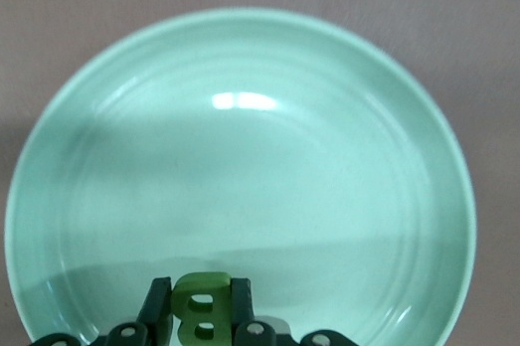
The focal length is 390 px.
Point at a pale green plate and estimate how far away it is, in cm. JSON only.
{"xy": [254, 143], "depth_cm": 17.5}
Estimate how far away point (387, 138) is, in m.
0.17
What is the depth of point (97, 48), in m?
0.17
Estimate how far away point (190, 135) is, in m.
0.17
